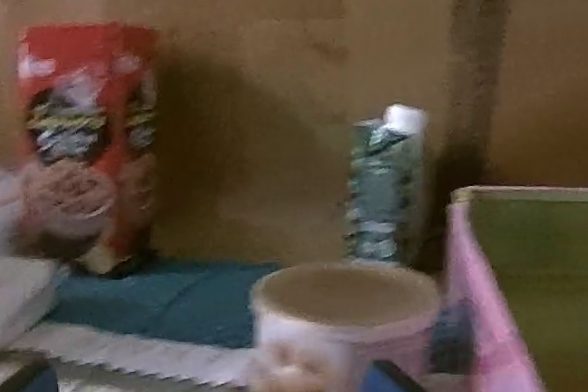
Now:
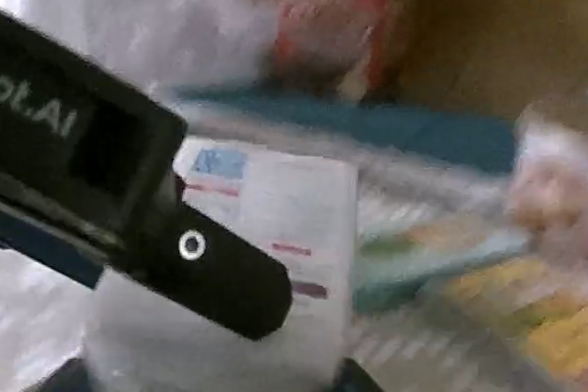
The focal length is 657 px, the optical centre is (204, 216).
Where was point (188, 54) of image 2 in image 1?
out of view
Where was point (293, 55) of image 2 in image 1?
[35, 235]
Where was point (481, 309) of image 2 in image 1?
out of view
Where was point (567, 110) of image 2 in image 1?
[303, 279]
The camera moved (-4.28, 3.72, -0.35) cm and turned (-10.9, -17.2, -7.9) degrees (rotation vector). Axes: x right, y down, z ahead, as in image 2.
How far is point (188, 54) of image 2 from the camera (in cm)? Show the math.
Match in image 1: out of view, so can't triangulate
Estimated depth ~ 41.8 cm
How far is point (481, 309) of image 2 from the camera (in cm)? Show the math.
Match in image 1: out of view, so can't triangulate
Estimated depth ~ 20.7 cm
